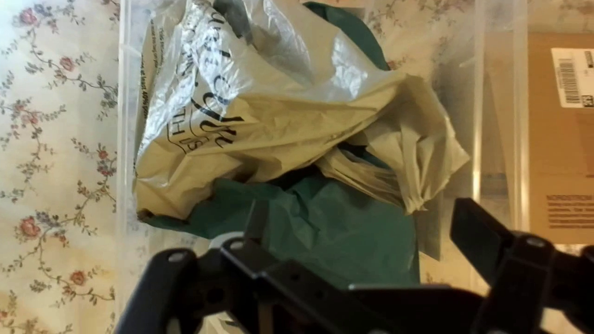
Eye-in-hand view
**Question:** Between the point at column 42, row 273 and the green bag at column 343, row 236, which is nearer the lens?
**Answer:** green bag at column 343, row 236

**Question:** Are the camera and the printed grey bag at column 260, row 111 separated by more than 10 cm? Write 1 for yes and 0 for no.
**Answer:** 1

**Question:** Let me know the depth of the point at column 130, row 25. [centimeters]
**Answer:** 36.8

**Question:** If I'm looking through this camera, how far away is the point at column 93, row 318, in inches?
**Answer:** 21.7

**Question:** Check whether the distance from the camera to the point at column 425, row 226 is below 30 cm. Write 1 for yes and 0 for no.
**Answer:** 0

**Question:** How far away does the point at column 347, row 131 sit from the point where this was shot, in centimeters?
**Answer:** 26.9

